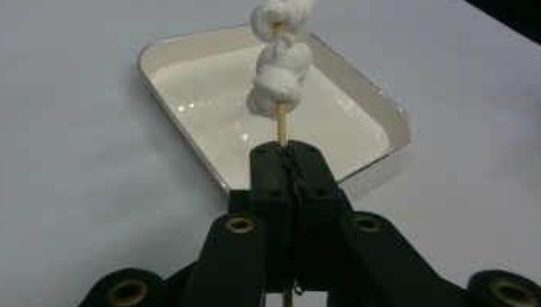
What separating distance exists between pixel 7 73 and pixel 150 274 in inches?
8.46

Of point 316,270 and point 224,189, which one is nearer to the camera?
point 316,270

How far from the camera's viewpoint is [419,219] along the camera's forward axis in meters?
0.212

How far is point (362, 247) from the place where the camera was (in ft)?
0.217

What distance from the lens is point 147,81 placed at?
0.667 ft

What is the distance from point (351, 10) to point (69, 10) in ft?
0.912

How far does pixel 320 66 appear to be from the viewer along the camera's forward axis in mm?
283

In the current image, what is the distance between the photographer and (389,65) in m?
0.323

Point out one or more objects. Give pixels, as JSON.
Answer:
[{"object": "thin wooden skewer", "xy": [280, 131]}, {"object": "shallow cream tray", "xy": [153, 76]}]

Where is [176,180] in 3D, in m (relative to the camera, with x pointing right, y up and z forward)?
(-0.052, -0.015, 0.185)

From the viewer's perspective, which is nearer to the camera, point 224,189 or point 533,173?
point 224,189

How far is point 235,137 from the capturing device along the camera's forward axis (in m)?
0.215

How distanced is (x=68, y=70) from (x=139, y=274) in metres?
0.208

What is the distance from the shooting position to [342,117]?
0.254 metres

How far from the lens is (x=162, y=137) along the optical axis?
0.202 metres

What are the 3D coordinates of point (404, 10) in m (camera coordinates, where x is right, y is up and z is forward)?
(0.159, 0.170, 0.417)

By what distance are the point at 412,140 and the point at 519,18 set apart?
0.725 m
